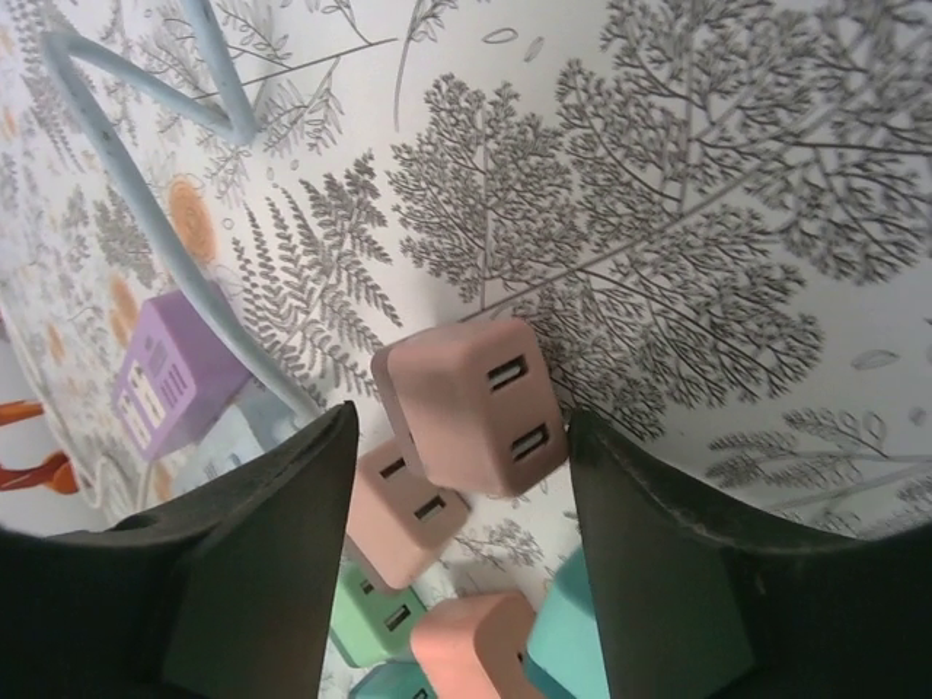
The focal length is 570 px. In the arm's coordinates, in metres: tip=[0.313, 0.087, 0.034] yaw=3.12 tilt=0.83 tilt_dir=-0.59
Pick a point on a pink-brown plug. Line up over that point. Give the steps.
Pink-brown plug: pixel (466, 407)
Spot straight below the gripper: (462, 420)
Error right in the picture ≈ 0.011 m
Error up in the picture ≈ 0.013 m
Picture right, in the arm's axes = (cos(yaw), sin(yaw)) = (cos(3.12), sin(3.12)) = (-1.000, 0.022)
Picture up, in the arm's axes = (-sin(yaw), cos(yaw)) = (-0.022, -1.000)
Move = error right × picture right + error up × picture up = 0.011 × (-1.000, 0.022) + 0.013 × (-0.022, -1.000) = (-0.011, -0.013) m
Goal = tip + move = (0.313, 0.087) + (-0.011, -0.013) = (0.302, 0.074) m
Length of the move = √((-0.011)² + (-0.013)²) = 0.017 m
Lined up before moving (within 0.02 m)? 0.017 < 0.02, so yes
